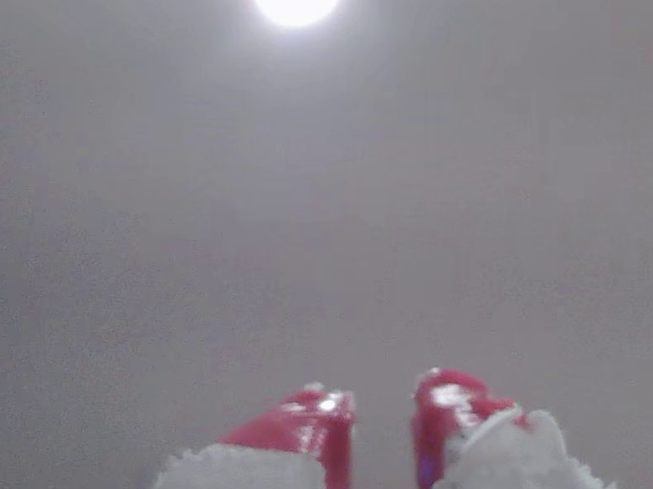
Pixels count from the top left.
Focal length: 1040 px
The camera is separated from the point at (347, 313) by 0.949 meters.
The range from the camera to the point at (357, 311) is 0.950 meters.
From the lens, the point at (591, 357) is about 0.950 meters away.
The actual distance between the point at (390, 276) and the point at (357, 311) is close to 0.044 meters.
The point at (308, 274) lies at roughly 0.952 meters from the camera.
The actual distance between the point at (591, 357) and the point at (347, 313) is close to 0.235 meters.
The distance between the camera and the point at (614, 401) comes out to 0.947 meters.
